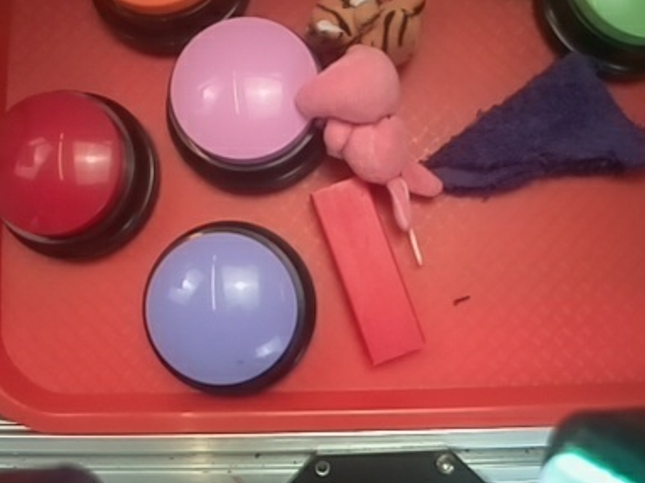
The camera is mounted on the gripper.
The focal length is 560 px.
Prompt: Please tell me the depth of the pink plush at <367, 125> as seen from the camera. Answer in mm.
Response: From the viewpoint of this photo, the pink plush at <367, 125> is 252 millimeters away.

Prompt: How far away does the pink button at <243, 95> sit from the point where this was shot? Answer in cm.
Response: The pink button at <243, 95> lies at roughly 25.5 centimeters from the camera.

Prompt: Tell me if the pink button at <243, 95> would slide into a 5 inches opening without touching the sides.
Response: yes

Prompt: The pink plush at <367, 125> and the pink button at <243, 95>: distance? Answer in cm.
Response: The Euclidean distance from the pink plush at <367, 125> to the pink button at <243, 95> measures 5.9 centimeters.

